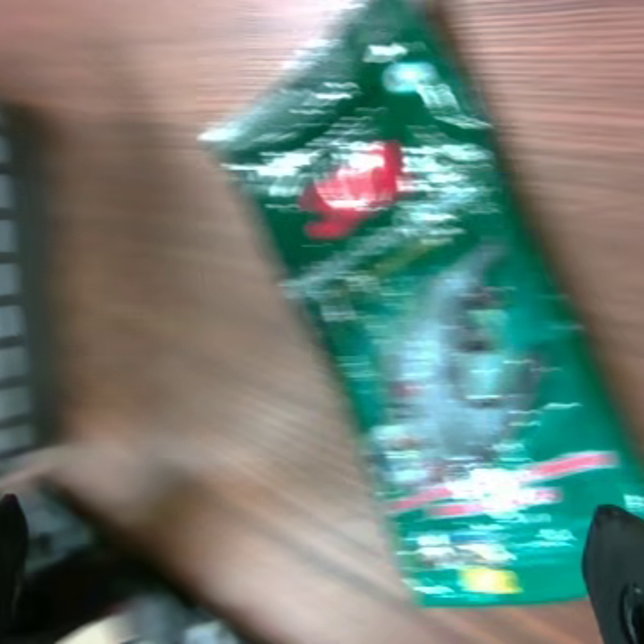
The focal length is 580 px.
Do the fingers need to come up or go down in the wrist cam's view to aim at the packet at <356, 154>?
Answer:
up
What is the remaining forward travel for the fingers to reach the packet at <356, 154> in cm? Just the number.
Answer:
22.0
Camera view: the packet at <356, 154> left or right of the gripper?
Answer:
right
